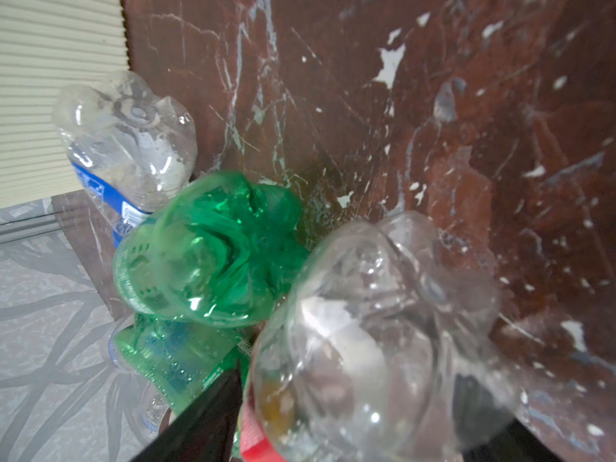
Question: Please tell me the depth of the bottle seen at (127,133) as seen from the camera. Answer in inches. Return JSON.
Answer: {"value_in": 5.2}

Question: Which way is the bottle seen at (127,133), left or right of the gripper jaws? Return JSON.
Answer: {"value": "left"}

